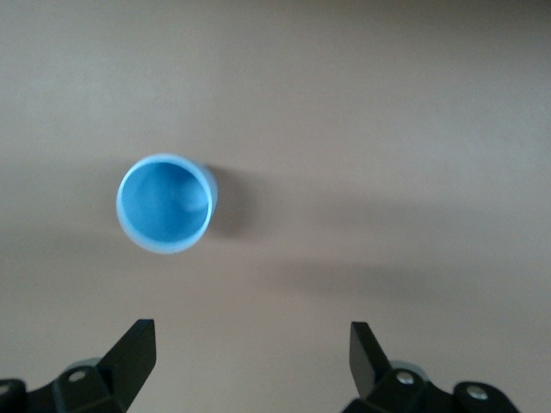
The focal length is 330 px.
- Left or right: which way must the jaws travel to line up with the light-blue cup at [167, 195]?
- left
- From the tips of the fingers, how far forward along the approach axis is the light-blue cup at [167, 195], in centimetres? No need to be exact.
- about 21 cm
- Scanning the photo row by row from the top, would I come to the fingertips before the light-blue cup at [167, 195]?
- no
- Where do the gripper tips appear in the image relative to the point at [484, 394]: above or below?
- above
